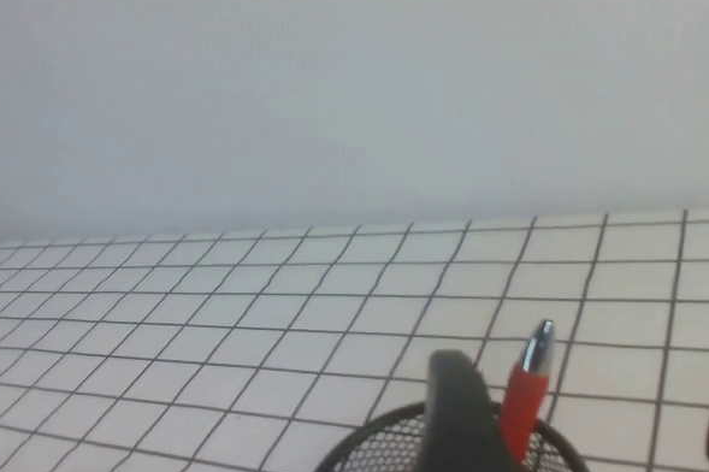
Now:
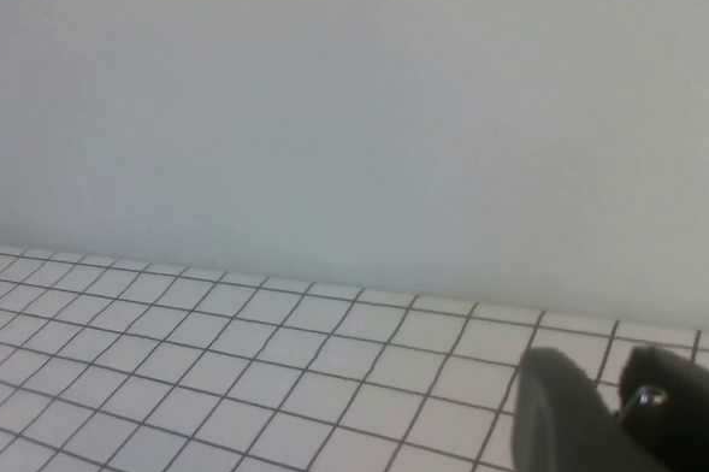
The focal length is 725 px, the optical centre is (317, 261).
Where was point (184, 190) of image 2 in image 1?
[142, 153]
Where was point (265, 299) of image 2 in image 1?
[224, 247]
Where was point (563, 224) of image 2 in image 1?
[477, 129]
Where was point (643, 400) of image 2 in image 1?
on the gripper
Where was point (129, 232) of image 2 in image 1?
[95, 206]
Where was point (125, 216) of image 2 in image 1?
[90, 189]
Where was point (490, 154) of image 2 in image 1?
[406, 70]
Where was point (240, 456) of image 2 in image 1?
[202, 365]
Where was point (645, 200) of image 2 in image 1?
[542, 93]
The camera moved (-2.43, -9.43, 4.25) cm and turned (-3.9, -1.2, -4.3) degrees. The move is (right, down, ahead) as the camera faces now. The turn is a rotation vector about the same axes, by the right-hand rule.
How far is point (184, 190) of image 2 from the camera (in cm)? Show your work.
In image 1: (142, 153)
Lens distortion: small
Without the rotation = (142, 153) rotated by (3.9, 1.2, 4.3) degrees = (166, 90)
Parallax in y = 90 − 190 = -100 px
Pixels from centre = 90 − 261 = -171 px
Depth = (focal length × move down − pixels from centre × move ahead) / parallax = (725 × (-9.43) − (-171) × 4.25) / (-100) = (-6836.75 − (-726.75)) / (-100) = -6110 / (-100) = 61.1 cm
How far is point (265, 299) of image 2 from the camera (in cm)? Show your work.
In image 1: (224, 247)
Lens distortion: small
Without the rotation = (224, 247) rotated by (3.9, 1.2, 4.3) degrees = (242, 191)
Parallax in y = 191 − 299 = -108 px
Pixels from centre = 191 − 261 = -70 px
Depth = (focal length × move down − pixels from centre × move ahead) / parallax = (725 × (-9.43) − (-70) × 4.25) / (-108) = (-6836.75 − (-297.5)) / (-108) = -6539.25 / (-108) = 60.5 cm
